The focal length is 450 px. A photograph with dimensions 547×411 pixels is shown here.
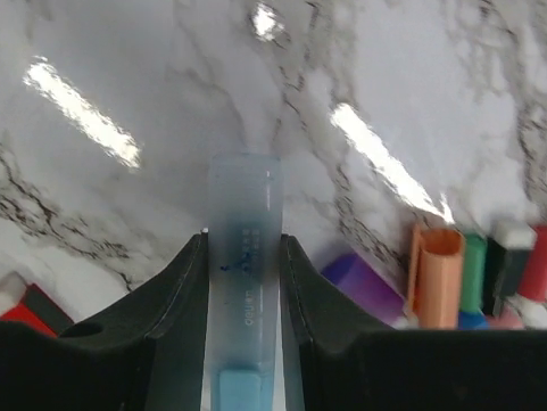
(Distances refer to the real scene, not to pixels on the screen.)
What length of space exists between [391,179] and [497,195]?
0.045 m

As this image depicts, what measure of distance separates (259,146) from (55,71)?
2.76 inches

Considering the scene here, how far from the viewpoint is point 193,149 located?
0.501 feet

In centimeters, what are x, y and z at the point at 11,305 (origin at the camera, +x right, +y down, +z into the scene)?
(-9.9, 3.8, 16.6)

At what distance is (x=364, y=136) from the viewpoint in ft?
0.522

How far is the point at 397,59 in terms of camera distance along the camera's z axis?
0.150 metres

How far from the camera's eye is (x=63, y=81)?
138 mm

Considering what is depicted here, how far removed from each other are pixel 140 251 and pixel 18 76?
0.071 m

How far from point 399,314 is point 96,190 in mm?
124

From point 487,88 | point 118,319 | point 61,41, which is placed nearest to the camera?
point 118,319

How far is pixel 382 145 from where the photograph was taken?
0.161 m

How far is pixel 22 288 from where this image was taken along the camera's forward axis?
0.538 feet

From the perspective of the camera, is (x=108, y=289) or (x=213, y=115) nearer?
(x=213, y=115)

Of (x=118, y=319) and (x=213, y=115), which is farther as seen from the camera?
(x=213, y=115)

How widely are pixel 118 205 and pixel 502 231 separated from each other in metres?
0.147

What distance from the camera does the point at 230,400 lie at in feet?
0.521

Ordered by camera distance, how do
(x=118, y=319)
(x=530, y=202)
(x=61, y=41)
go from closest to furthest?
(x=118, y=319), (x=61, y=41), (x=530, y=202)

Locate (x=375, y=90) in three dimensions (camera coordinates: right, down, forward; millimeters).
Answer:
(35, -40, 153)

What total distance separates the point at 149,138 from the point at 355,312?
9.6 centimetres

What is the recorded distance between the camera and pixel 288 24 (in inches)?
5.53

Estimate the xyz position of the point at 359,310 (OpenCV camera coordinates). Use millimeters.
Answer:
(17, 20, 87)

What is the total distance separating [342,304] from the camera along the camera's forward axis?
8.9 centimetres

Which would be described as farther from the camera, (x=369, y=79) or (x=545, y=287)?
(x=545, y=287)
